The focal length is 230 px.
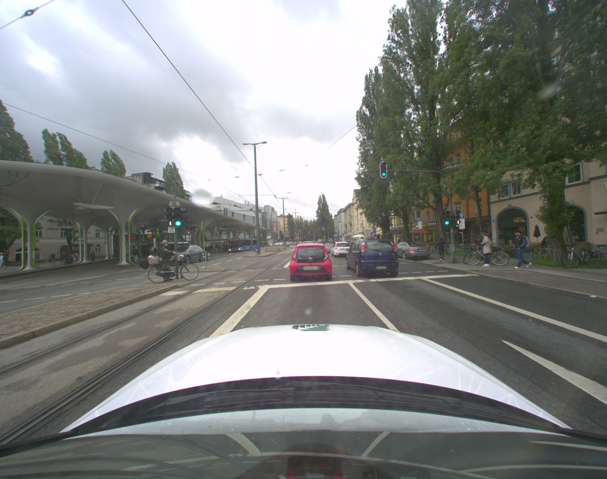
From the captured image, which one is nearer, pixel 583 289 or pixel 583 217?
pixel 583 289

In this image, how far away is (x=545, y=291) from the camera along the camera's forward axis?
6.44 metres

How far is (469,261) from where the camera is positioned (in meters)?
12.8

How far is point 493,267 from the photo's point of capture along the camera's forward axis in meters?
10.9

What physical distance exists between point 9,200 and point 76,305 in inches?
1038

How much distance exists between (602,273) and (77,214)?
4860cm

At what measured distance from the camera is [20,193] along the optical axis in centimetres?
1948

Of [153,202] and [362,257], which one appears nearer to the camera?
[362,257]

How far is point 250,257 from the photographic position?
2472 cm

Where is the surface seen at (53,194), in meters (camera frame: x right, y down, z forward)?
(-22.84, -3.86, 20.37)

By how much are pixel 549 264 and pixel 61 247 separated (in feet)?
238

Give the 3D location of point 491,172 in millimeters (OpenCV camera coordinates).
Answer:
(8718, -3107, 10798)

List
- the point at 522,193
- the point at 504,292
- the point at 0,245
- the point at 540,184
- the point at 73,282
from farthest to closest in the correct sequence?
1. the point at 0,245
2. the point at 522,193
3. the point at 73,282
4. the point at 540,184
5. the point at 504,292

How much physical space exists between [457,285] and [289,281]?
5671 mm

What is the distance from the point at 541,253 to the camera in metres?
11.5

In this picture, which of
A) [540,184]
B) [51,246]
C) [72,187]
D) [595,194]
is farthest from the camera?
[51,246]

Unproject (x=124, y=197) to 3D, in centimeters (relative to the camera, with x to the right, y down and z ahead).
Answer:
(-1672, -365, 2076)

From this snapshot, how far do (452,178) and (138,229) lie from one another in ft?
124

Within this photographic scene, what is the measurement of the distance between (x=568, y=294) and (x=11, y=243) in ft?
204

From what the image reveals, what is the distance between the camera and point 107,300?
6.02 metres

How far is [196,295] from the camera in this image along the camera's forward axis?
674 centimetres

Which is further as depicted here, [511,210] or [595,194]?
[511,210]

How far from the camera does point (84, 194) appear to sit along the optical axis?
19.9m
